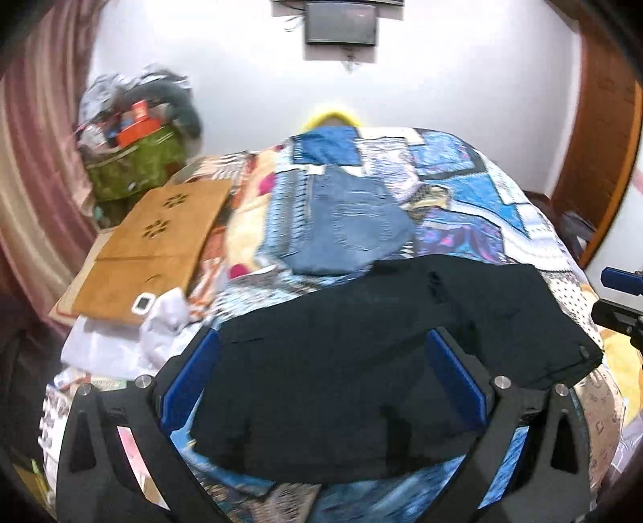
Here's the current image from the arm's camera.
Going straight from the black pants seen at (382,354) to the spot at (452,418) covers 3.5 in.
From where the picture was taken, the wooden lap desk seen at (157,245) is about 18.7 in away.
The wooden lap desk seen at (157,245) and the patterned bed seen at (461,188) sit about 27.2 in from each other.
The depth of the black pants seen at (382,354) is 8.3 in.
